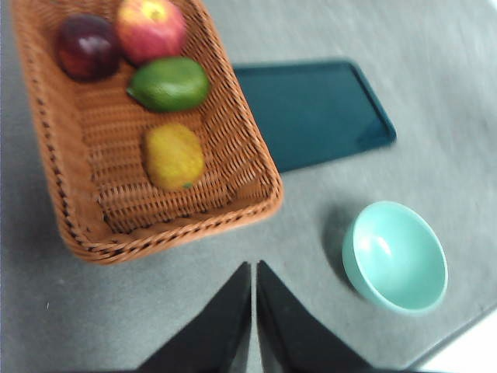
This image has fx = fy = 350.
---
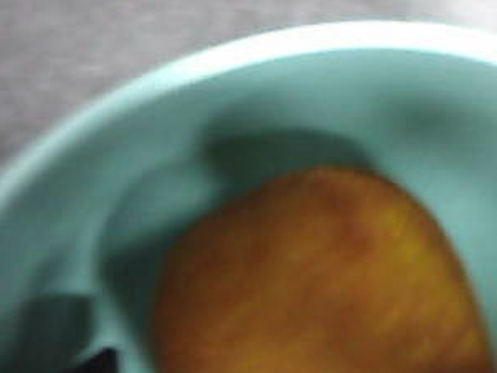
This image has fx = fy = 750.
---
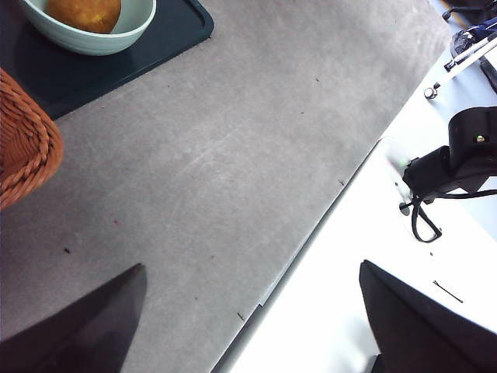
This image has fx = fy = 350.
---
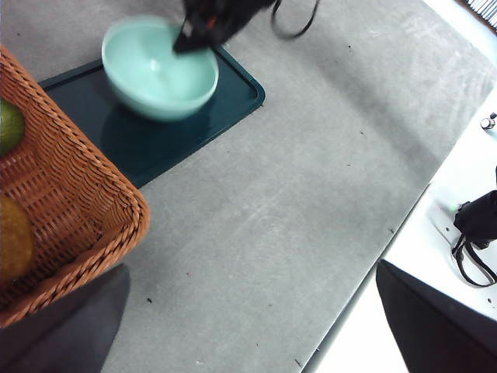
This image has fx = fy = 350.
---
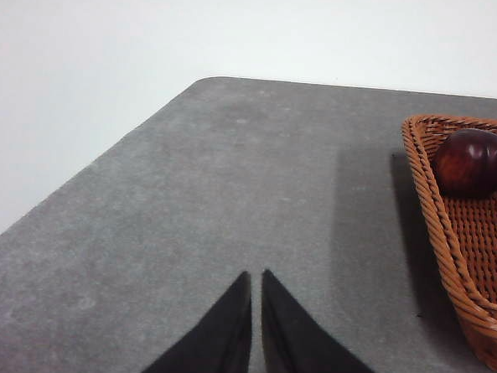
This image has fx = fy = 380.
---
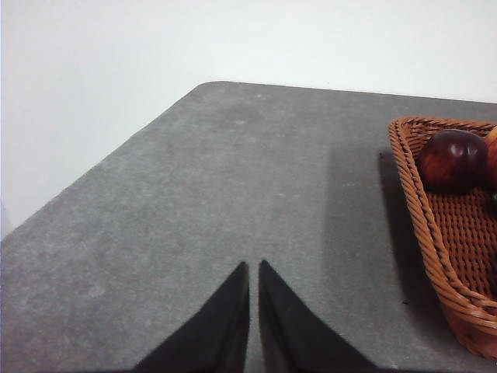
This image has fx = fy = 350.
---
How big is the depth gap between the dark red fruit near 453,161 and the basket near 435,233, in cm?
10.3
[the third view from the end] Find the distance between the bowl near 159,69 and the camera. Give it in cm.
43.0
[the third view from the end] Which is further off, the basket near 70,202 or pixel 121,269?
basket near 70,202
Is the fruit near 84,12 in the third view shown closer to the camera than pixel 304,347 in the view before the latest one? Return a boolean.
False
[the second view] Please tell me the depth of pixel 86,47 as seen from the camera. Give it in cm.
14.4
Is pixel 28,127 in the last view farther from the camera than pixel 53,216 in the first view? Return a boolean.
True
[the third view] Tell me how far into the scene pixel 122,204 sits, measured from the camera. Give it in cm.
31.2
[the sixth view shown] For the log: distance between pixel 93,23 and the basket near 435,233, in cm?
76.6
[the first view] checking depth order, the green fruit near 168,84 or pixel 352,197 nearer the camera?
green fruit near 168,84
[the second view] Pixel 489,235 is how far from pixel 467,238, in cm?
0.4
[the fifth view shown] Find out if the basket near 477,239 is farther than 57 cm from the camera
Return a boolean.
False
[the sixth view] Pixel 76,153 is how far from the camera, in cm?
86.0
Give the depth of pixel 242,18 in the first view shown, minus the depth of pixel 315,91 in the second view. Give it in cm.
41.6
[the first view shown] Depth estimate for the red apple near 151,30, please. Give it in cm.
36.1
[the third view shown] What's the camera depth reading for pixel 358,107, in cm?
53.4
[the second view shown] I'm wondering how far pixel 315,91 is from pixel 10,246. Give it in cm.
4.7
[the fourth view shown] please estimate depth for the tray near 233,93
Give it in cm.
49.0
